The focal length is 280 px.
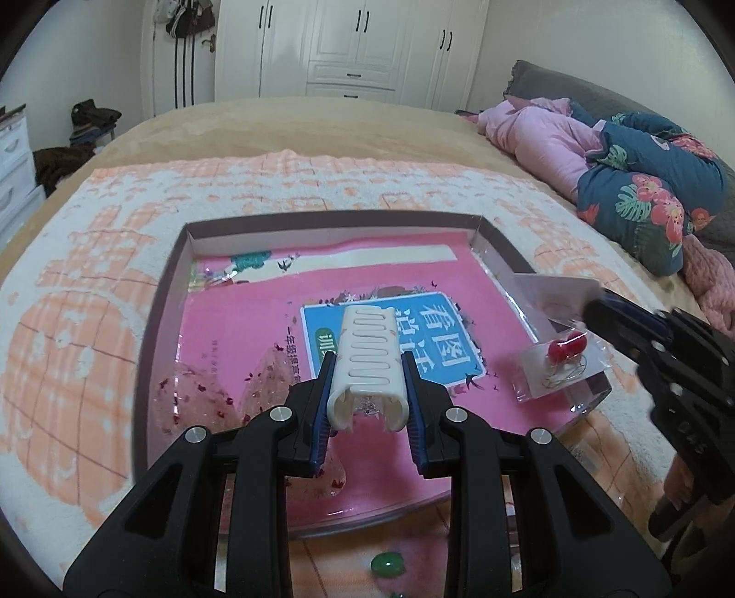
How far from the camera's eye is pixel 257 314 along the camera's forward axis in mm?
195

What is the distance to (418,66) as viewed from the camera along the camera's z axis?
75.70 inches

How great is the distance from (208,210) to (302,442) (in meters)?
0.30

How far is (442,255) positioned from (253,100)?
4.227 feet

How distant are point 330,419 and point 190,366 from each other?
12.4 cm

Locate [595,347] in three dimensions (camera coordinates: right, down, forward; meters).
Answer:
(0.176, 0.042, 0.163)

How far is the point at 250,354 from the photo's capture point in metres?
0.17

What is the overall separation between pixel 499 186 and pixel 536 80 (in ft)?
5.51

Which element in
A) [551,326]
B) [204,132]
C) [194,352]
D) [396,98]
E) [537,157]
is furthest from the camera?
[396,98]

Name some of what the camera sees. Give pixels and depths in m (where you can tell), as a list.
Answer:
- shallow box lid (179, 258): 0.186 m
- peach-and-white towel (92, 322)
- green bead (388, 566)
- cream plastic hair clip (368, 359): 0.107 m

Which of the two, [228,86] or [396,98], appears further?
[396,98]

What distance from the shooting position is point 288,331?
0.617 feet

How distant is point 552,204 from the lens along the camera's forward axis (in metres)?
0.52

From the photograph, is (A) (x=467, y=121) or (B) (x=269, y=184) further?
(A) (x=467, y=121)

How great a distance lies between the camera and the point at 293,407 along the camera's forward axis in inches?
3.30

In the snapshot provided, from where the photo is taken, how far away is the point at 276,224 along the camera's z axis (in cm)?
23.2

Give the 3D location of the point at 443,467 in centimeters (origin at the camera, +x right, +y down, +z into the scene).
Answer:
(2.1, 4.7, 6.4)

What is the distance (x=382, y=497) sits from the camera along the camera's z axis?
123mm
